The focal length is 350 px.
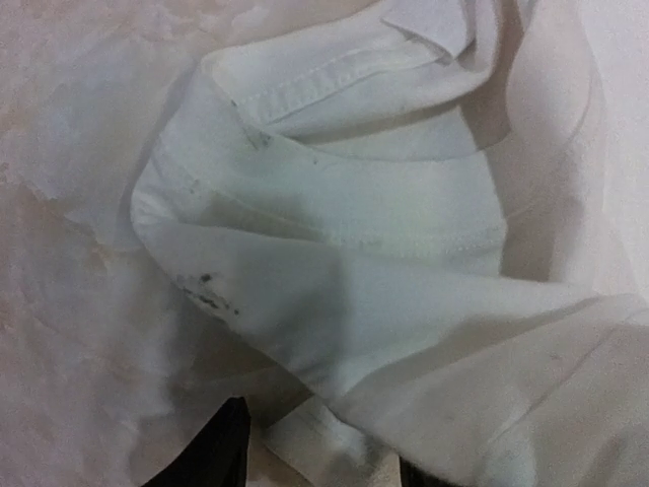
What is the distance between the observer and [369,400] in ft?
0.224

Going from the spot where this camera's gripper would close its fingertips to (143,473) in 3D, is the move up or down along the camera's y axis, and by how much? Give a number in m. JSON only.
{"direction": "down", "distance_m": 0.033}

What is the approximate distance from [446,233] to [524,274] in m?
0.027

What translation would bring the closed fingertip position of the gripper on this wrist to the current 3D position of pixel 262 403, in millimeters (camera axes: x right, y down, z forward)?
(-18, -3, 2)

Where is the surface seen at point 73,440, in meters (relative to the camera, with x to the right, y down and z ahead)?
(-0.097, 0.079, 0.094)

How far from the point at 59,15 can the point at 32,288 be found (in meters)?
0.111

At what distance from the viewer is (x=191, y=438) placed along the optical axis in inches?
3.72

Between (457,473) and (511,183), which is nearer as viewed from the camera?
(457,473)

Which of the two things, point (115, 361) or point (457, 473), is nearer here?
point (457, 473)

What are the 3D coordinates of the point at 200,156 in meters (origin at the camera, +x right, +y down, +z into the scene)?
(-0.031, -0.021, 0.083)

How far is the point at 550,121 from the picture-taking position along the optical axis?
67 mm

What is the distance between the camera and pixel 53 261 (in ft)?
0.309

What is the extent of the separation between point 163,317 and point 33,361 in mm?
67

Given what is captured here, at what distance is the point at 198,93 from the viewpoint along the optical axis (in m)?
0.080

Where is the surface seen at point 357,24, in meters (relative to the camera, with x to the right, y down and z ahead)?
(0.011, -0.067, 0.094)

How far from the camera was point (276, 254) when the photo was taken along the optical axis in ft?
0.260

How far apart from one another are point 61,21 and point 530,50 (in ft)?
0.542

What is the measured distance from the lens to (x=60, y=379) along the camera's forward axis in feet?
0.309

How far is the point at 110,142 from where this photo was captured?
94 mm

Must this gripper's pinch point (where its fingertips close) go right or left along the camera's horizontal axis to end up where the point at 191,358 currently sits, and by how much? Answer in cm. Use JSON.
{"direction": "left", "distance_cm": 4.0}

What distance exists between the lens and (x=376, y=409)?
0.066 metres

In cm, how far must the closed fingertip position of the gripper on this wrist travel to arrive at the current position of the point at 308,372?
2.6

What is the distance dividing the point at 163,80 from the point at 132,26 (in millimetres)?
30

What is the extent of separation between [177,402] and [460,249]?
0.324 feet

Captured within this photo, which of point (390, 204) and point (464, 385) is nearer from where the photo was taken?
point (464, 385)
